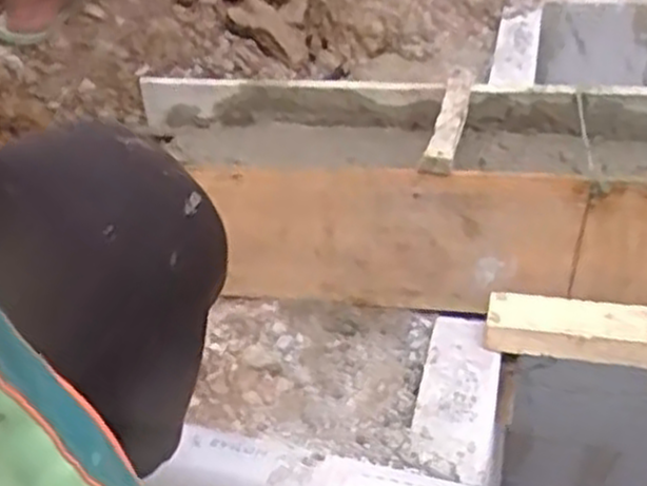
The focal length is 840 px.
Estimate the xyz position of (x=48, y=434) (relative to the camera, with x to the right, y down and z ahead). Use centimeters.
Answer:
(-10.7, 7.5, 32.7)

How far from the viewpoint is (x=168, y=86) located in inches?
44.04

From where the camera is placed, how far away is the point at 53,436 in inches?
12.88

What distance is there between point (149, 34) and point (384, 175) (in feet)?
2.265

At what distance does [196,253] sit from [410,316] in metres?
0.536

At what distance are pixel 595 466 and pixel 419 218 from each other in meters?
1.274

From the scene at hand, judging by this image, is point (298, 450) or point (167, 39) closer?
point (298, 450)

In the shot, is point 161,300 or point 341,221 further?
point 341,221

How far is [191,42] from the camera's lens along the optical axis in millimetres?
1379

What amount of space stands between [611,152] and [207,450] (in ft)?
1.903

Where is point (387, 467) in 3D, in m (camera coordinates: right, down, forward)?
(0.056, 0.195, 0.714)

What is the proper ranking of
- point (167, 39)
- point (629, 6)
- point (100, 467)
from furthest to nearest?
point (629, 6), point (167, 39), point (100, 467)

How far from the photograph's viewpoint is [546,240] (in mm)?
856

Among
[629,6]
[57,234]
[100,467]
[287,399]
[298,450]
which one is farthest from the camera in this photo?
[629,6]

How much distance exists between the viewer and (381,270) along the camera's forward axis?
36.72 inches

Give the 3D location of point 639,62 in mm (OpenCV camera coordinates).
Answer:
(607, -342, 1650)

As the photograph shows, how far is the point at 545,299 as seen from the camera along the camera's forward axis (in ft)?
2.802

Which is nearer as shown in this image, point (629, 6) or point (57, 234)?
point (57, 234)

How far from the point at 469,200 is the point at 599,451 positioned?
1.272 metres

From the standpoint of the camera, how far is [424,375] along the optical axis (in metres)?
0.823

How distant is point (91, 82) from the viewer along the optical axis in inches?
52.57

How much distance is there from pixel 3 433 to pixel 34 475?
0.020 metres

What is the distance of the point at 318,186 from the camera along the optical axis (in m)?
0.917
